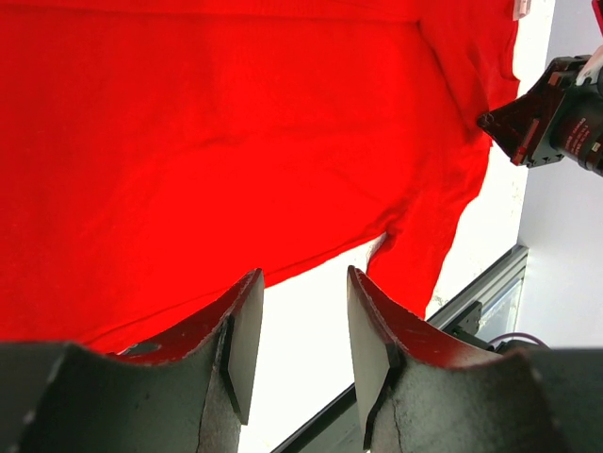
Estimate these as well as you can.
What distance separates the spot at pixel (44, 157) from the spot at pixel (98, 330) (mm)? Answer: Around 114 mm.
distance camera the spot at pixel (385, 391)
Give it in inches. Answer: Maybe 2.9 in.
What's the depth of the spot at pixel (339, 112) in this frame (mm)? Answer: The depth is 322 mm.
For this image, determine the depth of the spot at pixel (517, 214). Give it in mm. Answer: Estimated at 677 mm.
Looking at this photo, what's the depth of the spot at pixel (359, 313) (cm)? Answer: About 11.1 cm from the camera.
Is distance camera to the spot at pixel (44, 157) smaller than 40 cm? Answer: yes
